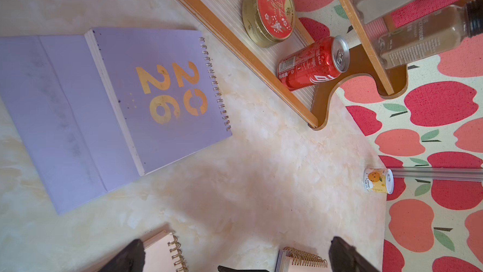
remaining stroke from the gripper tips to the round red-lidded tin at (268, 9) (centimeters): 30.9
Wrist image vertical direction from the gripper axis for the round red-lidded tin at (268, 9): up
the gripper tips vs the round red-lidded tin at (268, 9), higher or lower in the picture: lower
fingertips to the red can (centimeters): right 13.6, then up 6.2, then forward 25.7
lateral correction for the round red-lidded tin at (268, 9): right
